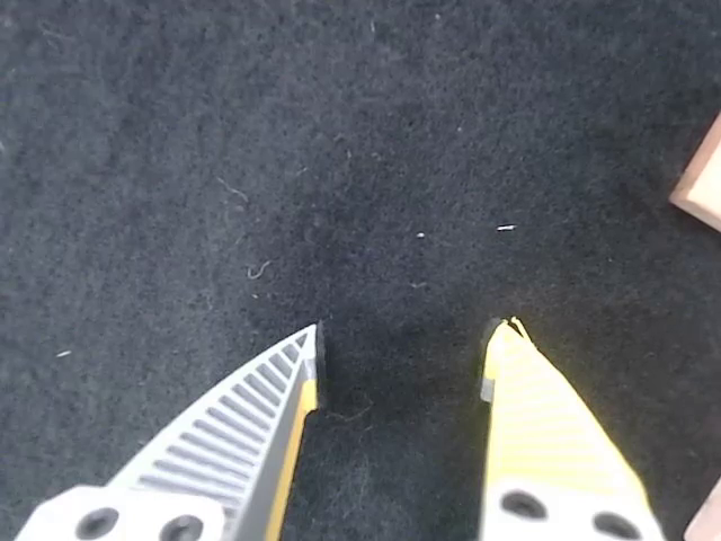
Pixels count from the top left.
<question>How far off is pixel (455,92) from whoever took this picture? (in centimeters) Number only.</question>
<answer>11.7</answer>
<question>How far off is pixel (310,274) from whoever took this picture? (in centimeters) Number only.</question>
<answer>12.2</answer>
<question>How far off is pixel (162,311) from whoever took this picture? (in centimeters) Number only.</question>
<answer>12.3</answer>
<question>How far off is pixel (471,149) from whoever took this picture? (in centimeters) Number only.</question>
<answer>11.9</answer>
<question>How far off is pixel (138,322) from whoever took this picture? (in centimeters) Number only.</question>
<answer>12.4</answer>
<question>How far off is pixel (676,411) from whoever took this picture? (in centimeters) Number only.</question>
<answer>13.2</answer>
